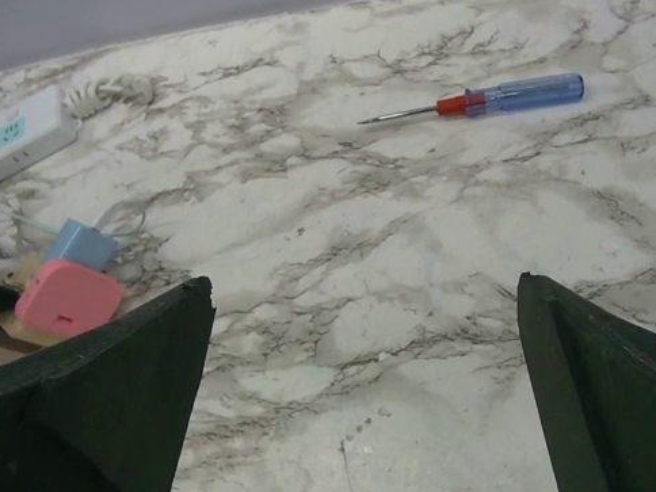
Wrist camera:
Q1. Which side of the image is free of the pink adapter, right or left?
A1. Right

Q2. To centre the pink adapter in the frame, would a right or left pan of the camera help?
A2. Left

